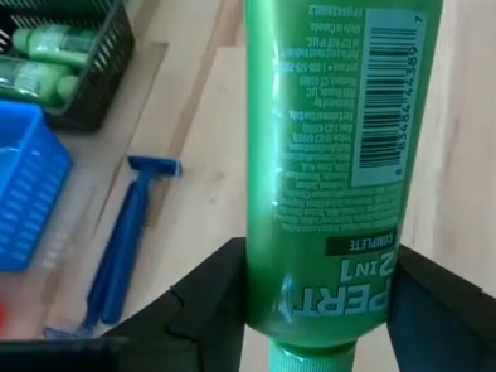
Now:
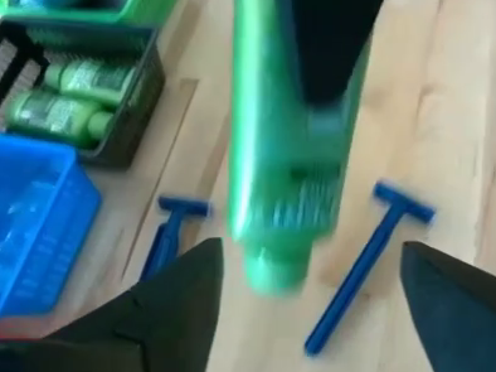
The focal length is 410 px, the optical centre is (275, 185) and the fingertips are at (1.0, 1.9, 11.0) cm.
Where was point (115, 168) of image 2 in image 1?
[85, 131]
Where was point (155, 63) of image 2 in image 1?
[124, 26]
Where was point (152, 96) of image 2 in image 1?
[122, 59]
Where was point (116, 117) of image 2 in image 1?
[83, 77]
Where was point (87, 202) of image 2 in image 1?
[57, 162]
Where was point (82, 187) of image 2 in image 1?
[51, 147]
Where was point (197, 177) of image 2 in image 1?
[167, 138]
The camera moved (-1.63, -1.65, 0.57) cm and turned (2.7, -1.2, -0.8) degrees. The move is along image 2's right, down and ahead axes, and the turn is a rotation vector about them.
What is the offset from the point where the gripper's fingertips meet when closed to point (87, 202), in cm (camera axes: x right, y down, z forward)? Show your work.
Match in image 1: (57, 162)
Lens distortion: small
Without the rotation = (57, 162) rotated by (-2.7, 1.2, 0.8) degrees = (68, 179)
Parallax in y = 179 − 202 = -23 px
Pixels from centre = 179 − 185 = -6 px
Depth = (focal length × move down − pixels from centre × move ahead) / parallax = (410 × (-1.65) − (-6) × 0.57) / (-23) = (-676.5 − (-3.42)) / (-23) = -673.08 / (-23) = 29.3 cm
Right of the camera = (x − centre x) × depth / focal length = (87 − 275) × 29.3 / 410 = -13.4 cm
Down from the camera = (y − centre y) × depth / focal length = (202 − 185) × 29.3 / 410 = 1.2 cm
From the fingertips = (right, down, depth) − fingertips = (-13.4, 1.2, 29.3) − (1.0, 1.9, 11.0) = (-14.4, -0.7, 18.3) cm
Between the fingers? no
